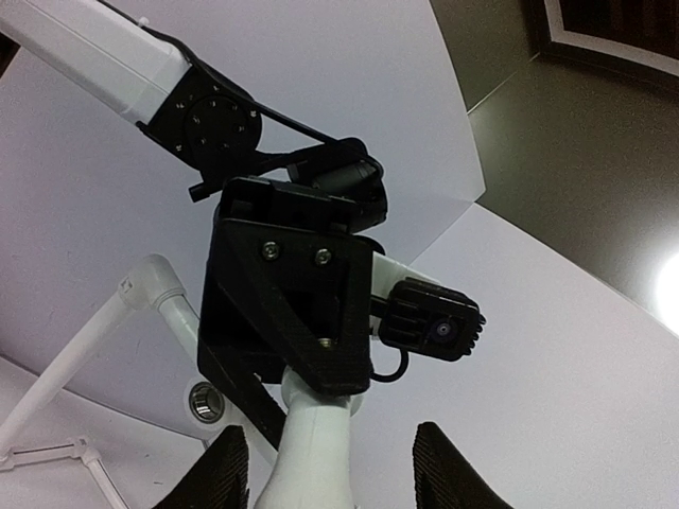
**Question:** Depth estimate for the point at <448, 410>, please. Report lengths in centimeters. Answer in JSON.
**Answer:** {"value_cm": 64.2}

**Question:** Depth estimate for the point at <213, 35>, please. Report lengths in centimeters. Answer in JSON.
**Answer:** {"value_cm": 42.2}

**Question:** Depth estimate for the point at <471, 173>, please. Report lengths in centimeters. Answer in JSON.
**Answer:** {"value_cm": 83.7}

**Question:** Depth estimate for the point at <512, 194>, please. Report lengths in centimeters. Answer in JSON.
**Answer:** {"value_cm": 90.1}

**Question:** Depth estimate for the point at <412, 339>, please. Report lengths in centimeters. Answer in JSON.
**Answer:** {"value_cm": 18.8}

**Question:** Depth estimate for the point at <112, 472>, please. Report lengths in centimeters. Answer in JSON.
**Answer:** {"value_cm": 47.1}

